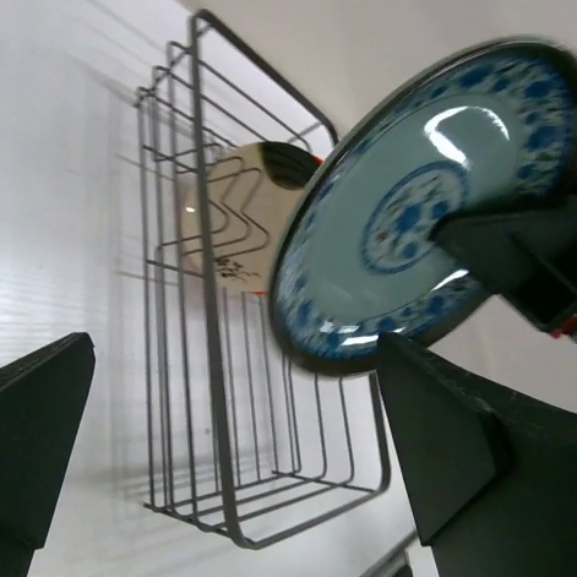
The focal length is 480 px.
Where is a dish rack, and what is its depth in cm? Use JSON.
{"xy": [259, 457], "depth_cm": 48.5}
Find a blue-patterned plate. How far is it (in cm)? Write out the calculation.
Location: (489, 129)
Edge pixels: (307, 368), (537, 40)
Span in the image = √((537 − 307)² + (368 − 40)²) = 401 px
Actual span ≈ 13.6 cm
Depth = focal length × actual span ÷ span in the image = 480 × 13.6 ÷ 401 = 16.3 cm
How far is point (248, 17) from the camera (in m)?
0.615
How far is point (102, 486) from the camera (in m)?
0.336
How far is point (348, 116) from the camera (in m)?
0.867
